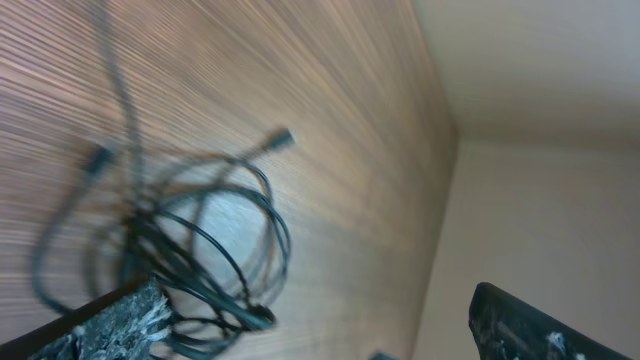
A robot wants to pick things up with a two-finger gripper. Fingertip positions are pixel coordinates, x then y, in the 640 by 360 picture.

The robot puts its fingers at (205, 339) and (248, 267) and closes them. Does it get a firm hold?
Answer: Yes

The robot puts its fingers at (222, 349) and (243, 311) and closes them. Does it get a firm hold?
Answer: No

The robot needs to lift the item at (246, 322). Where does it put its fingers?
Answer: [[201, 320], [229, 276]]

